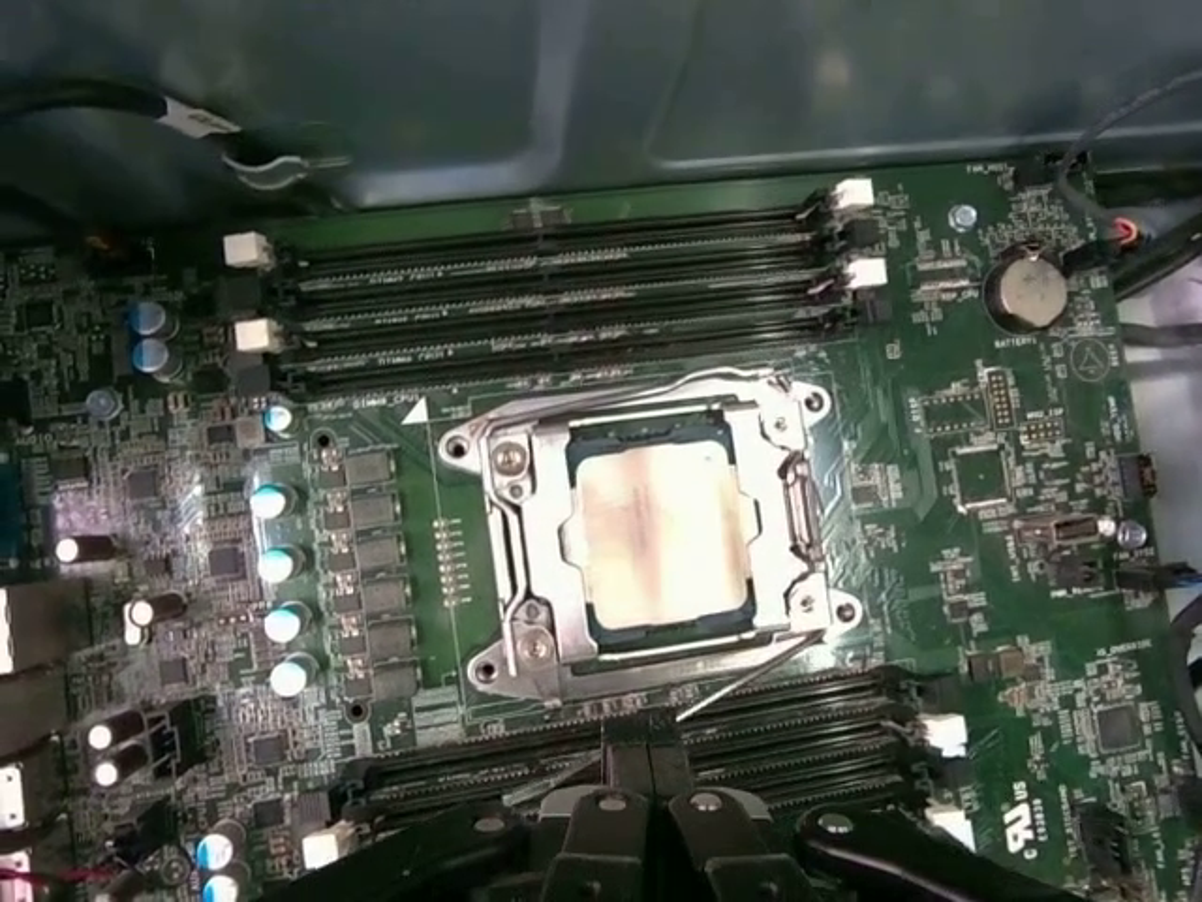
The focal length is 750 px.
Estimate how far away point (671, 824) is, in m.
0.107
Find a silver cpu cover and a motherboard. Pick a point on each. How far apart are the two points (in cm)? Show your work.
Silver cpu cover: at (645, 534), depth ≈ 18.3 cm
Motherboard: at (385, 502), depth ≈ 17.7 cm
Offset in the image plane ≈ 6.2 cm
Depth offset = 18.3 − 17.7 = 0.6 cm
Total distance = √(offset in the image plane² + depth offset²) = √(6.2² + 0.6²) = 6.2 cm
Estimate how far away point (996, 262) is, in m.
0.208
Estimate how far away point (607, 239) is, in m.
0.191
